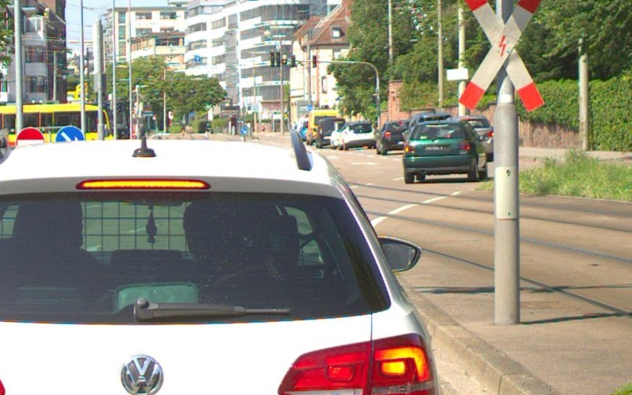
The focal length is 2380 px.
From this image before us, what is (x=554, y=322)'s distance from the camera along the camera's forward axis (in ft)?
52.4

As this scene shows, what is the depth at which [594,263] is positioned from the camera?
22453mm

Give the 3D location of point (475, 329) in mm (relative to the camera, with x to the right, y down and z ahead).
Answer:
(1035, 854, 15563)

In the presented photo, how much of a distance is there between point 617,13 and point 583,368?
49.0 meters

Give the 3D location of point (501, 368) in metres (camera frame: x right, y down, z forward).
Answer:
(1.04, 0.95, 13.40)

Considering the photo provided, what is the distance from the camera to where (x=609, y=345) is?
1442 cm

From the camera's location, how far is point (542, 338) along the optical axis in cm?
1495

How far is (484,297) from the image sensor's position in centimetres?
1788

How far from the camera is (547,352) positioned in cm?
1393

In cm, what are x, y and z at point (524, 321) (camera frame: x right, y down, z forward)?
(134, 79, 1545)

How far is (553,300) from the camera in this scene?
18.1m

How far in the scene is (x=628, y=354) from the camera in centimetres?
1392

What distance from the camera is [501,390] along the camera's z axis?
13181 mm
